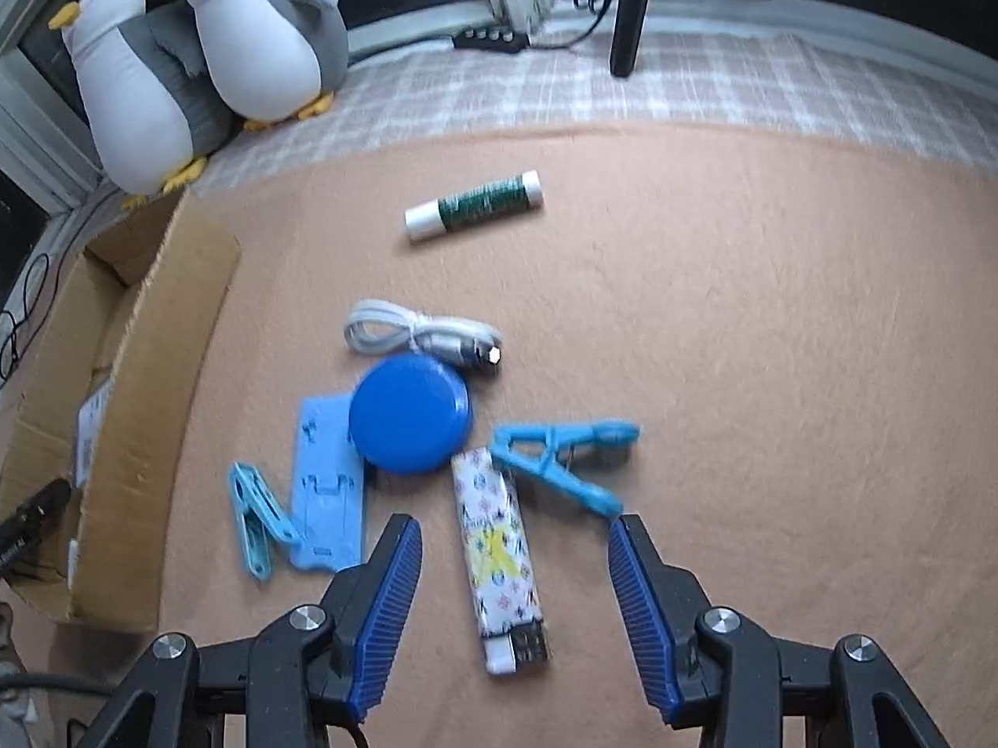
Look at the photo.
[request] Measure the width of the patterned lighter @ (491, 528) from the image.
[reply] 2.2 cm
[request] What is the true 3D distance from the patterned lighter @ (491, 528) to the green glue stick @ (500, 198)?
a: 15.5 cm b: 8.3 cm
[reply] a
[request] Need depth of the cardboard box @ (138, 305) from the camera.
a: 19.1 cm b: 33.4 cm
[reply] a
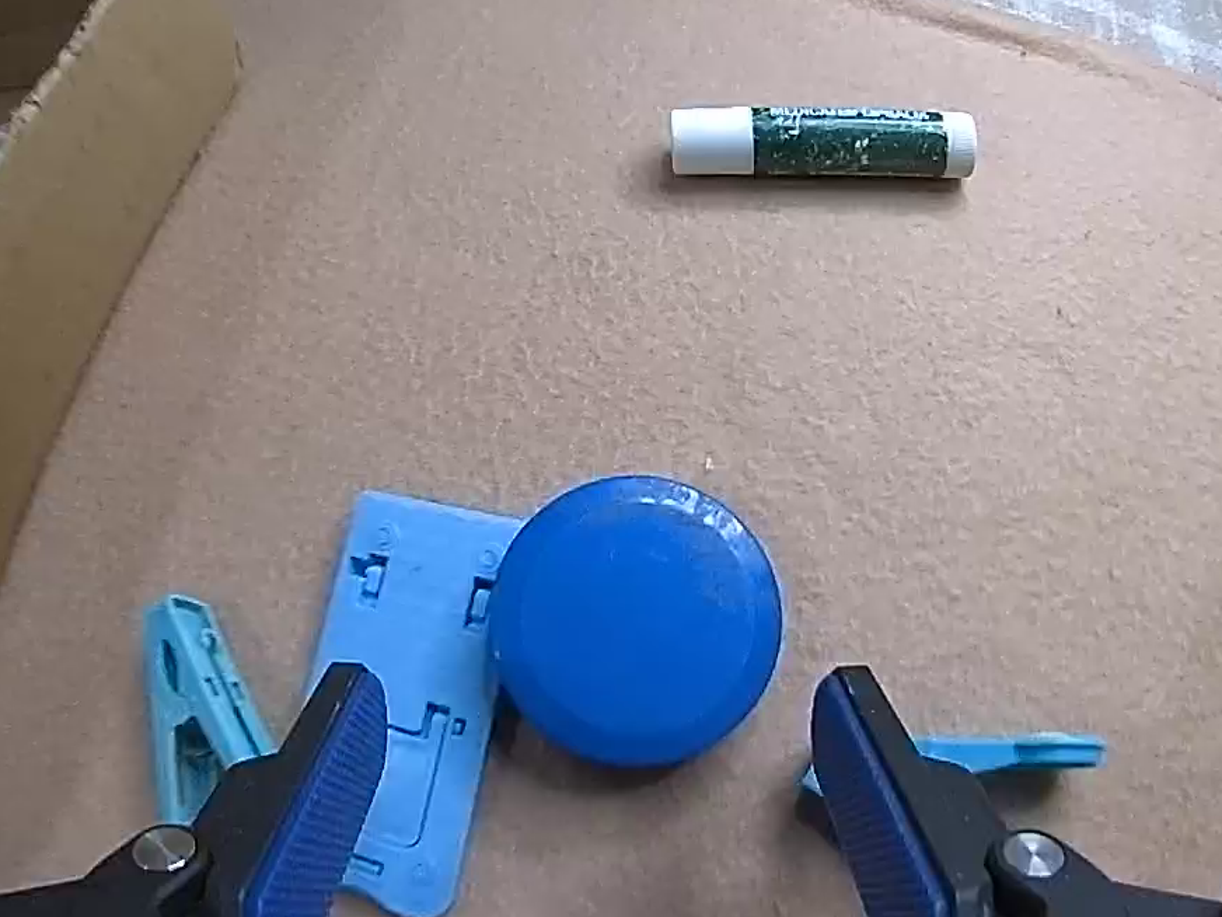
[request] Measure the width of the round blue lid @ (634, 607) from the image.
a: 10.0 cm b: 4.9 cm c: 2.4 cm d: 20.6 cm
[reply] b
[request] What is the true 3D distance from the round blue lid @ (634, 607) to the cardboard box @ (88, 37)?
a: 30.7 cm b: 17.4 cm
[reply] b
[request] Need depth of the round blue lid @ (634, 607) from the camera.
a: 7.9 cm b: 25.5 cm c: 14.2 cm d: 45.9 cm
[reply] c
